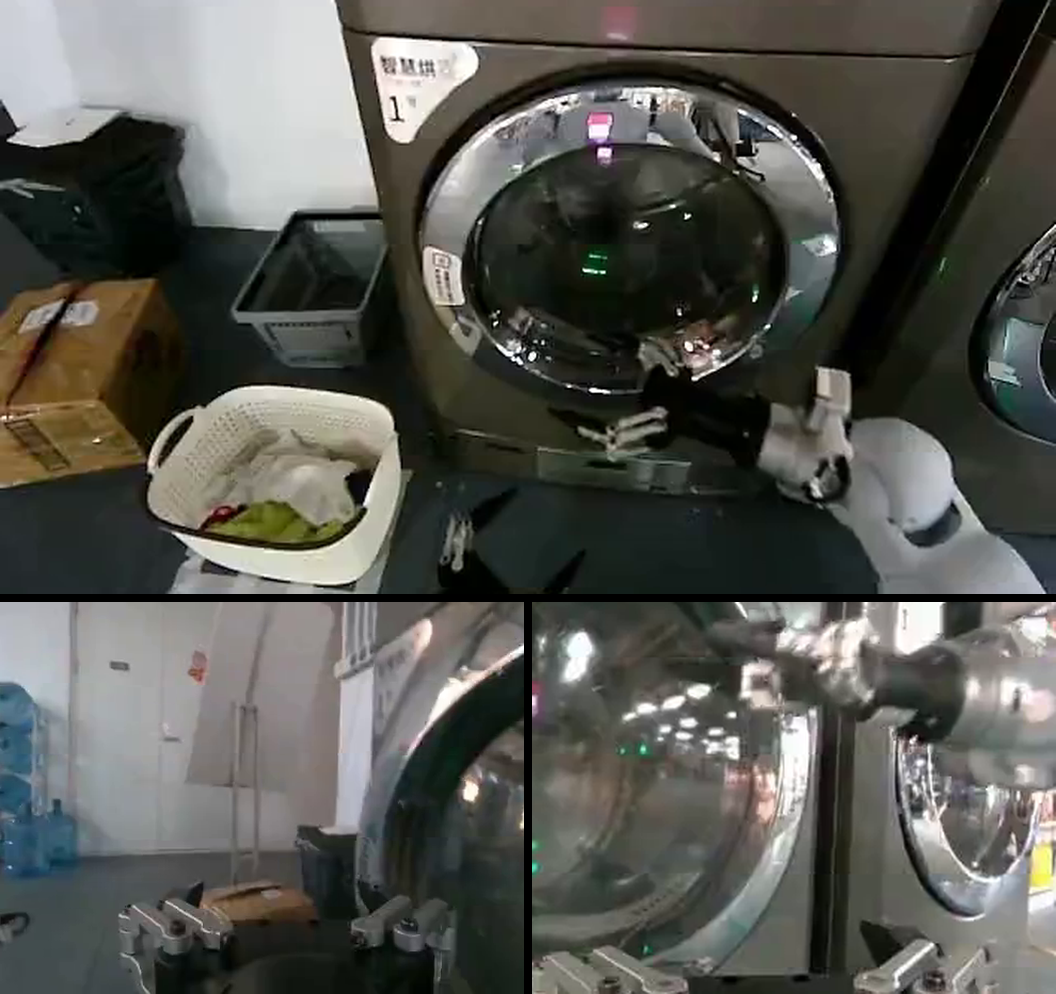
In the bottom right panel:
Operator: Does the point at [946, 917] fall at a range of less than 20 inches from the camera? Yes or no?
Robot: No
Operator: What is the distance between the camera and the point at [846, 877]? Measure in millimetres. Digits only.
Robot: 764
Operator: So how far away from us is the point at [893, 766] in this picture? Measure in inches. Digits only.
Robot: 31.9
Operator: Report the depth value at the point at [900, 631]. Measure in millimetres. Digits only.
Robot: 825
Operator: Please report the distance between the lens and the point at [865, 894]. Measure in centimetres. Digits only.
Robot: 78.6
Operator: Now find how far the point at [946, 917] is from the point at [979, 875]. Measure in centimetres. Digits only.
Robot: 11.6
